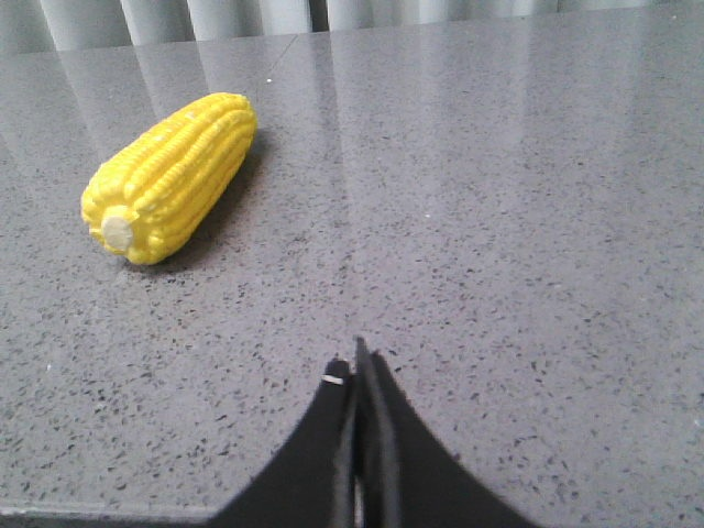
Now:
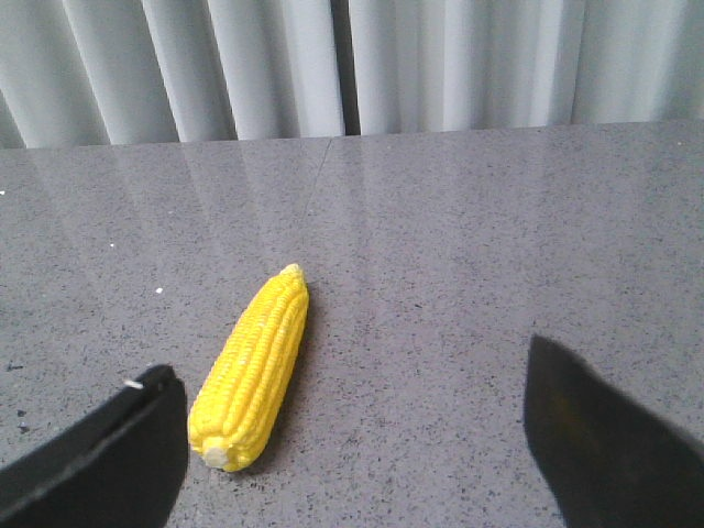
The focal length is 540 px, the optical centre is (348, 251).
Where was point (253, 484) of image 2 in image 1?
[171, 280]
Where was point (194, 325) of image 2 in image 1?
hidden
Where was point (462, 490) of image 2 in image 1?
[434, 270]
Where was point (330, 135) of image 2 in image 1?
[296, 33]
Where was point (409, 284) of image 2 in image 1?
[377, 123]
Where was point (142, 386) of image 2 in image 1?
on the gripper
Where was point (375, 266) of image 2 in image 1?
[339, 113]
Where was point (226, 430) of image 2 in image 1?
[128, 193]
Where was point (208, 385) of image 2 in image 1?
[112, 158]
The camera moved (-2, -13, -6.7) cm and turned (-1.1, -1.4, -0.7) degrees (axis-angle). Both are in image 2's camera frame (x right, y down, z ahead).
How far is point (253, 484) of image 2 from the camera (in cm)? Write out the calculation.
Match in image 1: (171, 280)
Lens distortion: small
Corrected for the turn = (171, 280) rotated by (1.1, 1.4, 0.7) degrees = (185, 267)
Disparity in y = 267 − 484 = -217 px
Pixels from centre = 267 − 251 = 16 px
Depth = (focal length × move down − pixels from centre × move ahead) / disparity = (540 × (-13) − 16 × (-6.7)) / (-217) = (-7020 − (-107.2)) / (-217) = -6912.8 / (-217) = 31.9 cm
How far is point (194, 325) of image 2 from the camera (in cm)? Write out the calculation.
Match in image 1: hidden, so can't triangulate
Estimated depth ≈ 44.7 cm
